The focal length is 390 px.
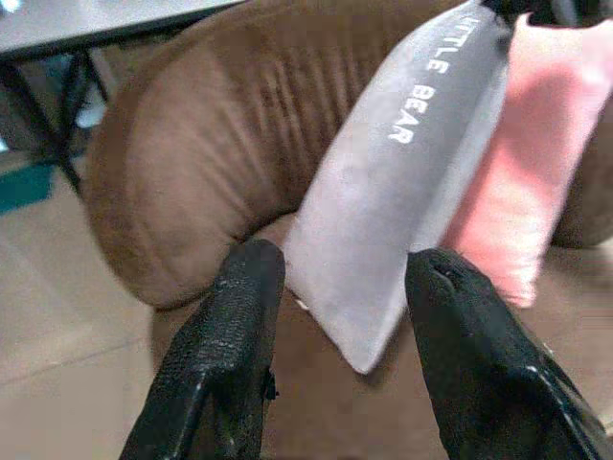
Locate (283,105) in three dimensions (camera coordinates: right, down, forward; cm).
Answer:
(-5.1, -21.9, 68.8)

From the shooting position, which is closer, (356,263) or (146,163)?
(356,263)

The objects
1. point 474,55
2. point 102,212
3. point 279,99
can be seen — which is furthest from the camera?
point 279,99

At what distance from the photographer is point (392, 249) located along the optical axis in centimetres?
43.4

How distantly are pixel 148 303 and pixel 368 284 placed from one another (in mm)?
377

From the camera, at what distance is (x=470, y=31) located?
407mm

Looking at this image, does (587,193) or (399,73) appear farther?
(587,193)

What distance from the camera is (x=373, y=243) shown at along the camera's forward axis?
1.449 feet

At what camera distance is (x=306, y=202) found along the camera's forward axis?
52.8 centimetres

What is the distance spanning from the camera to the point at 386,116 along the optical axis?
43.7cm

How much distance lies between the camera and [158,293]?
614 mm

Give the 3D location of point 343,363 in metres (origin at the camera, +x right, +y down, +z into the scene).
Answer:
(0.041, 0.178, 0.523)

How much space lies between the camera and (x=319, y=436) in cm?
47.9

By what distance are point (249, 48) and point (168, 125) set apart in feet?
0.652

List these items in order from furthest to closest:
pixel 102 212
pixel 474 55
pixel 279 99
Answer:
1. pixel 279 99
2. pixel 102 212
3. pixel 474 55

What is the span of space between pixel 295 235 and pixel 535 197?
31.8 centimetres

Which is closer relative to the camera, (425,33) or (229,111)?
(425,33)

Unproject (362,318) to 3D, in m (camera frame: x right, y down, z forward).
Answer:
(0.059, 0.105, 0.466)

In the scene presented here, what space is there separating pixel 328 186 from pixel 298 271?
12.3 cm

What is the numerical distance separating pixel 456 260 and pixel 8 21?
1170 mm

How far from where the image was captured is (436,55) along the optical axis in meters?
0.419

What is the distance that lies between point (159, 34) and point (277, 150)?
0.328 metres

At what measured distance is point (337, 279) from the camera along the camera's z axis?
0.476 m
